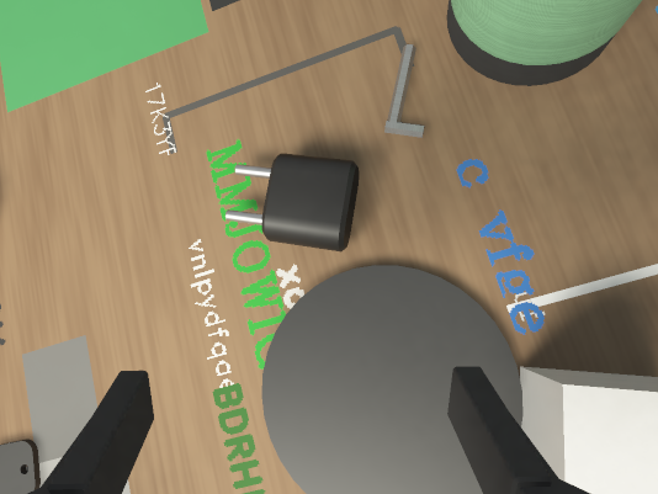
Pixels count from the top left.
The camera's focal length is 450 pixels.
less depth (the block at <619, 436> vs the charger at <304, 201>): the block
the hex key at <399, 97> camera distance: 18.1 cm
camera range to the coaster at <381, 396>: 16.6 cm
measured depth of the spot at <325, 168>: 16.5 cm
the spot at <413, 91> distance from viewpoint: 18.6 cm
